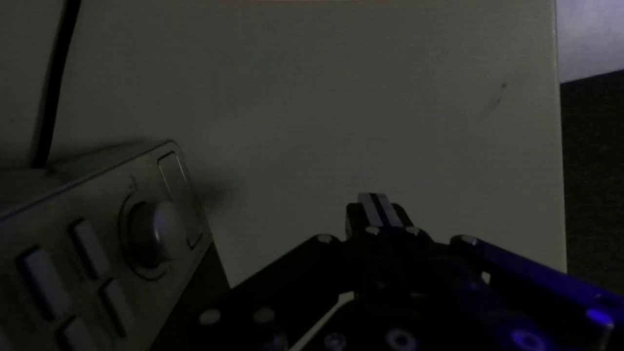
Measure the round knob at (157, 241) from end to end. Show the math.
Actual size ~ 3.0 cm
Opposite edges: (154, 203), (160, 263)
Size in pixels = sqrt((160 - 154)**2 + (263 - 203)**2) = 60 px
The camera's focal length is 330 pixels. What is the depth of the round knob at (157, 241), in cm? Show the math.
Distance = focal length * actual size / size in pixels = 330 * 3.0 / 60 = 16.5 cm
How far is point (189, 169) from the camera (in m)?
0.25
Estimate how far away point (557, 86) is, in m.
0.24
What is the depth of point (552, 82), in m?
0.24
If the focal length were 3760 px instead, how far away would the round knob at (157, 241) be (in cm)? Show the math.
Distance = focal length * actual size / size in pixels = 3760 * 3.0 / 60 = 188.0 cm
